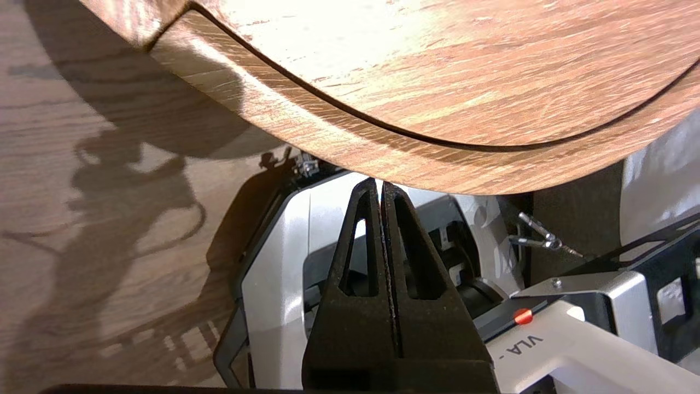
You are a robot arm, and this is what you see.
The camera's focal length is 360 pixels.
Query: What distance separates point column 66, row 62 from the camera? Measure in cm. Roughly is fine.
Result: 60 centimetres
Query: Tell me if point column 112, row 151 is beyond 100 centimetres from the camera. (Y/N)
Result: N
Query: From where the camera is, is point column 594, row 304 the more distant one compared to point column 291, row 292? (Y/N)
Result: N
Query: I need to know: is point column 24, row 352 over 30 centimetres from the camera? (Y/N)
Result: Y
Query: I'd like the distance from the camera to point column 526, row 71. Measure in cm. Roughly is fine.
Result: 13 centimetres
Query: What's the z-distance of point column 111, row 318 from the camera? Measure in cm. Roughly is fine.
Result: 74 centimetres
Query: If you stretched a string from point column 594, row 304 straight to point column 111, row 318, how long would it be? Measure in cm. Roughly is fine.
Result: 86 centimetres
